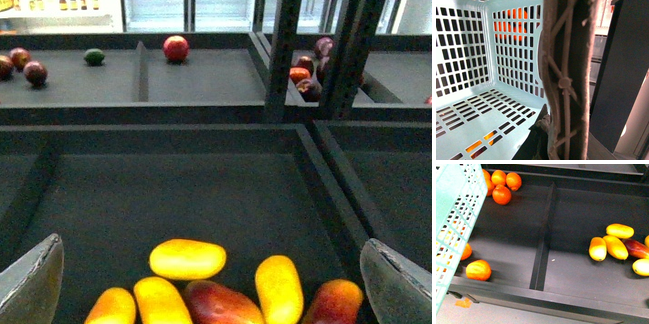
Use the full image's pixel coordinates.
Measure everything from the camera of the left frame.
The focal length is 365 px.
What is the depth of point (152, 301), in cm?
51.5
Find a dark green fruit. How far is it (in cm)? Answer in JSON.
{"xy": [95, 57], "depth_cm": 146.9}
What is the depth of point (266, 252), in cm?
64.1
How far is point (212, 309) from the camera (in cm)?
50.8
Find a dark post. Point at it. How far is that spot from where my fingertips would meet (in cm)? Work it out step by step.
Where the fingertips would meet: pixel (210, 250), depth ≈ 10.0 cm
Dark post: pixel (292, 27), depth ≈ 78.6 cm
Ahead = object depth − fingertip depth = 78.6 − 10.0 = 68.6 cm
Right of the fingertips ≈ 23.1 cm
Down from the fingertips ≈ -32.9 cm
Straight-line distance = √(ahead² + right² + down²) = √(68.6² + 23.1² + (-32.9)²) = 79.5 cm
